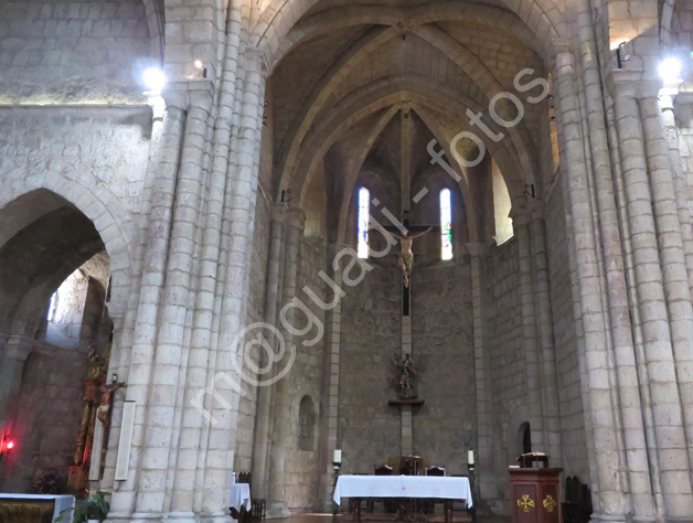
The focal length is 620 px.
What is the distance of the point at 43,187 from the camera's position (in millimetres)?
11053

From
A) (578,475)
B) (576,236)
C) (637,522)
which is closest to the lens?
(637,522)

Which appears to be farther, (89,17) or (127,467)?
(89,17)

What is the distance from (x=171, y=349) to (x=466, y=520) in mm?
7614

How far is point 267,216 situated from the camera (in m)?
15.6

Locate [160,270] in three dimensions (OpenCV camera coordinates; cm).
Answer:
(-267, 14, 903)

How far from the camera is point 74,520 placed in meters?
8.49

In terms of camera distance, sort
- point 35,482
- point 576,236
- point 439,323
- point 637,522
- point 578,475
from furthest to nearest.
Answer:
point 439,323
point 35,482
point 578,475
point 576,236
point 637,522

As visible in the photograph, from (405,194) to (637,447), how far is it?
41.5ft

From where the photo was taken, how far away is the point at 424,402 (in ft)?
58.5

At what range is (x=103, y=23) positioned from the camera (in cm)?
1235

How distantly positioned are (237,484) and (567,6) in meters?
10.1

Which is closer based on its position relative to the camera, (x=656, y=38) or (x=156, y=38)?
(x=656, y=38)

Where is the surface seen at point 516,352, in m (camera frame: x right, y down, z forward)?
(4.29, 2.29, 15.44)

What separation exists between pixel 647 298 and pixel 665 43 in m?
4.88

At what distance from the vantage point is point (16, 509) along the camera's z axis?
8.77m

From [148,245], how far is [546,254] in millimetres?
9235

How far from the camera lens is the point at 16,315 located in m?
13.9

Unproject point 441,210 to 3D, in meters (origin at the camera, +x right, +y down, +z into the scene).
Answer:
(3.08, -1.65, 19.88)

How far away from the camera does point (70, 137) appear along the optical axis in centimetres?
1137

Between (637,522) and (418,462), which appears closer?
(637,522)

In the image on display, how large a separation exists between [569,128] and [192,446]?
7440mm

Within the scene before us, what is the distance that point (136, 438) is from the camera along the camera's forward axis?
27.2 ft
